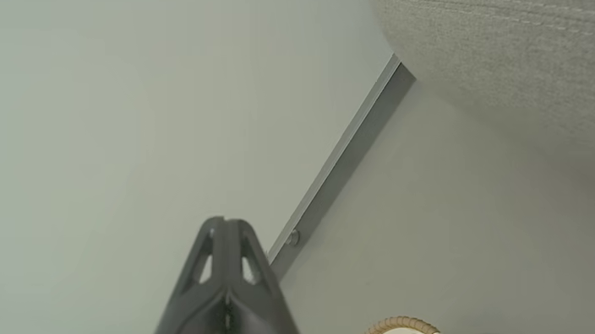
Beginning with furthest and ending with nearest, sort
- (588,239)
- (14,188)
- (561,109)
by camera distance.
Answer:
(14,188), (588,239), (561,109)

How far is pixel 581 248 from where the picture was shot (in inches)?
18.43

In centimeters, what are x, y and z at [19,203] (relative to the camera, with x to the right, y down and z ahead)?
(-42.9, 5.6, 57.4)

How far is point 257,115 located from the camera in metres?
0.653

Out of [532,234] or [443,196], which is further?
[443,196]

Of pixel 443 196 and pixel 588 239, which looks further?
pixel 443 196

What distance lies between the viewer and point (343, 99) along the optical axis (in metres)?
0.691

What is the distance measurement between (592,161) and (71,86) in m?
0.554

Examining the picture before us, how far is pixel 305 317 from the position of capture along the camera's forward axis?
767mm

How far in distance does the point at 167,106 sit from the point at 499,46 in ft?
1.498

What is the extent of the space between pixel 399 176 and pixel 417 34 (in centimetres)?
41.2

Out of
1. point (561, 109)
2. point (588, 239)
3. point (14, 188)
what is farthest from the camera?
point (14, 188)

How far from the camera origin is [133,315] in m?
0.752

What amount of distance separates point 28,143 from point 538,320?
2.196ft

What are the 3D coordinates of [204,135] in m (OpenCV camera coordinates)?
(-0.142, -0.049, 0.637)

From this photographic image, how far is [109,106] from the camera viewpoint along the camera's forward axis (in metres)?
0.563

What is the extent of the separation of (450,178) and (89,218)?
55.1 cm

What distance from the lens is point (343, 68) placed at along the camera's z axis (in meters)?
0.667

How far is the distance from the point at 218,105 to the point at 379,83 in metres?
0.259

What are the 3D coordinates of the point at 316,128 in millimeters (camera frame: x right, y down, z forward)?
(30, -61, 699)

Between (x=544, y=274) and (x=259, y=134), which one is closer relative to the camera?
(x=544, y=274)

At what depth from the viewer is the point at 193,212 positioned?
0.693 m

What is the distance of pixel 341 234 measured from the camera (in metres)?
0.765
